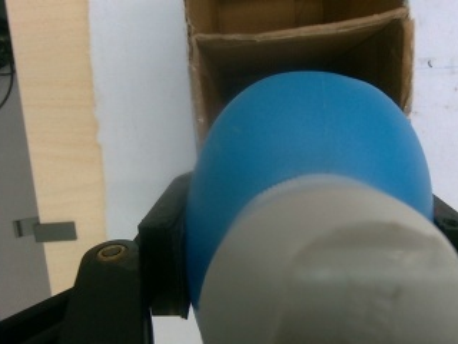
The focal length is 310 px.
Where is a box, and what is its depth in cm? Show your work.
Position in the image: (256, 39)
Edges: (191, 73), (411, 58)
Size in pixels = sqrt((411 - 191)^2 + (73 - 58)^2) = 221 px
True size ≈ 9.9 cm
Distance = focal length * true size / size in pixels = 310 * 9.9 / 221 = 13.9 cm
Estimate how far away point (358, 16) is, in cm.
19.6
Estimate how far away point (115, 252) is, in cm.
8.1
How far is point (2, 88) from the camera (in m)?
0.963
